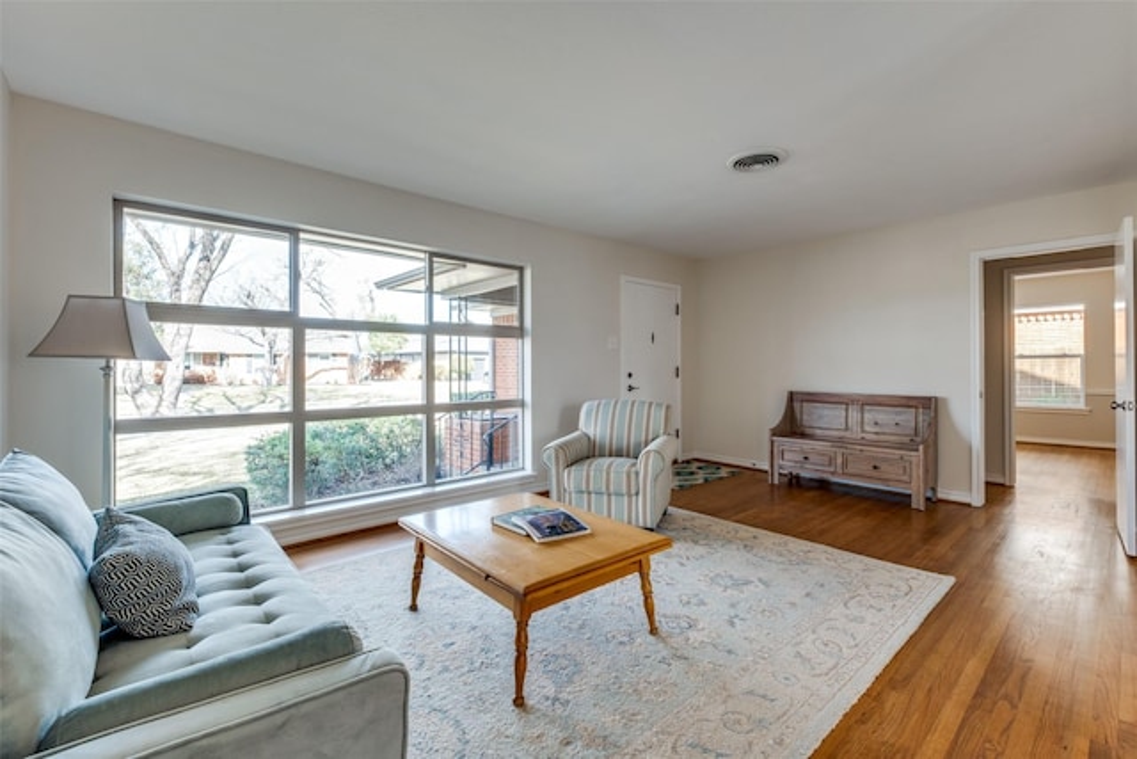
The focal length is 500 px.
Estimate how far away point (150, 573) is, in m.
1.27
